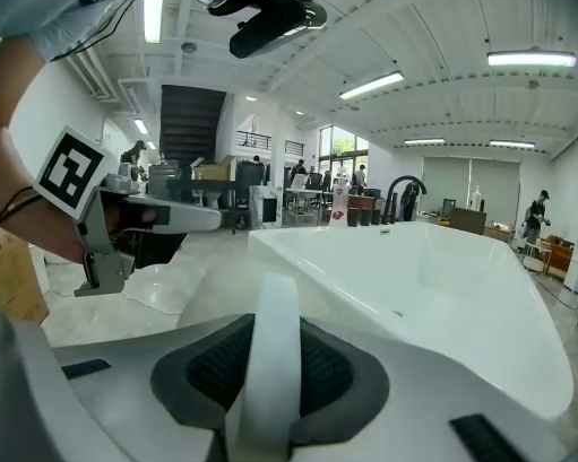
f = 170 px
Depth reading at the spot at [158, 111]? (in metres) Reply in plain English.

Roughly 2.83 m.

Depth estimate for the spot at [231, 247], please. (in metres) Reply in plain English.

Maybe 2.03 m.

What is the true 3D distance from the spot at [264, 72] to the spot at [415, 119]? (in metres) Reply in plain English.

3.68 m

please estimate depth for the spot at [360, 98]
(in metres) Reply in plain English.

Approximately 3.01 m.

